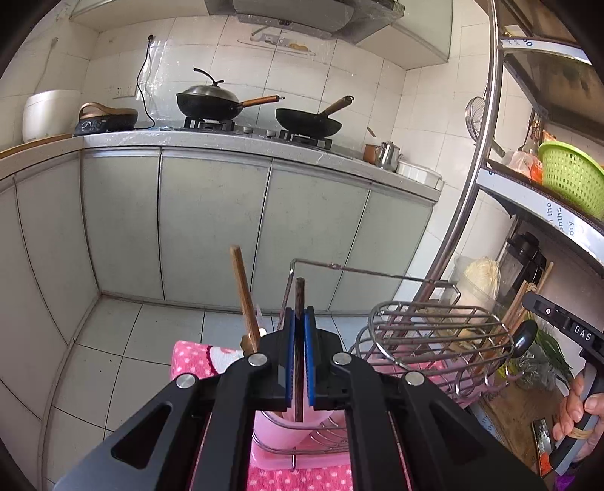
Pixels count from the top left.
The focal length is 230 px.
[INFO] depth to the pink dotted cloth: 11.8 inches.
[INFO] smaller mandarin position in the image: Not in this picture.
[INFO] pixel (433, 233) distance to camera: 38.3 inches.
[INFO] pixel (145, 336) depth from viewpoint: 30.9 inches.
